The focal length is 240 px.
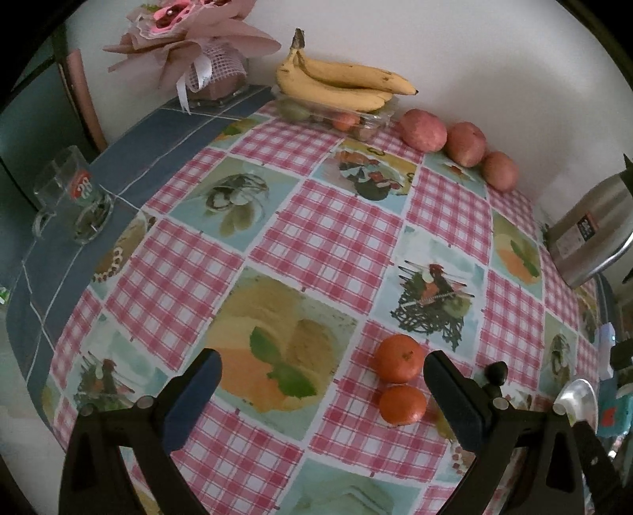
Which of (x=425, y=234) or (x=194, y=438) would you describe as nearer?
(x=194, y=438)

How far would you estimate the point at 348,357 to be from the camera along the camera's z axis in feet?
0.644

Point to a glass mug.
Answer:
(75, 194)

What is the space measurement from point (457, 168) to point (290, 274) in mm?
333

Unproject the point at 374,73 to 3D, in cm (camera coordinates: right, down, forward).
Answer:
(8.0, -31.0, 26.3)

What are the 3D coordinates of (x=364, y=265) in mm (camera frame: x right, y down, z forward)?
(43, -13, 234)

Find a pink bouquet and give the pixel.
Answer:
(190, 44)

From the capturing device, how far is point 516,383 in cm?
19.2

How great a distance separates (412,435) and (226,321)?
192 mm

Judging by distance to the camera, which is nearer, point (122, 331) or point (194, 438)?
point (194, 438)

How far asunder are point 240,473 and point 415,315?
0.211m

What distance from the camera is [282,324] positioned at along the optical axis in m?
0.202

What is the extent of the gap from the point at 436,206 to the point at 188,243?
298mm

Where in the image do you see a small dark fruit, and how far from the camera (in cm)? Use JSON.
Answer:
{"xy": [497, 374], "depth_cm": 17.5}

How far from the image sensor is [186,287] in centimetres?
20.6

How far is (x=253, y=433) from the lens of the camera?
0.160m

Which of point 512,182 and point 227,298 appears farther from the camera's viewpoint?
point 512,182

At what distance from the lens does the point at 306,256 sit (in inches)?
9.11

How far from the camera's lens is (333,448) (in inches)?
6.35

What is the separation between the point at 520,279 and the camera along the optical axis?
9.79 inches
